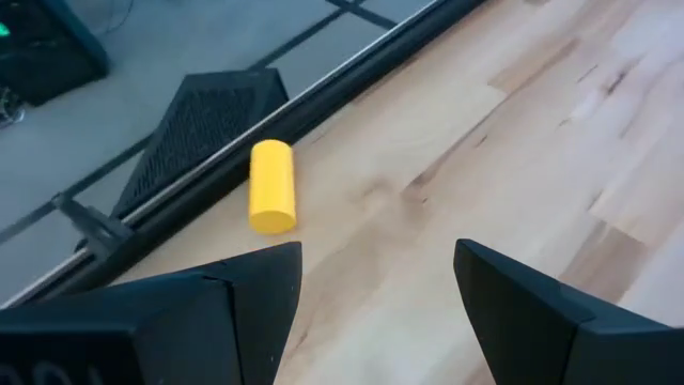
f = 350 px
Operator: If you stretched a string from the surface at (329,230) straight to the surface at (354,37), how long would it be? Answer in meters. Roughly is fine. Just the number.
Robot: 1.8
Operator: If I'm looking through this camera, how far away is the surface at (148,21)? Answer in meters. Roughly is fine. Just the number.
Robot: 2.4
Operator: What depth would a depth sensor at the camera report for the surface at (236,59)? Answer in meters. Roughly is fine. Just the number.
Robot: 1.9
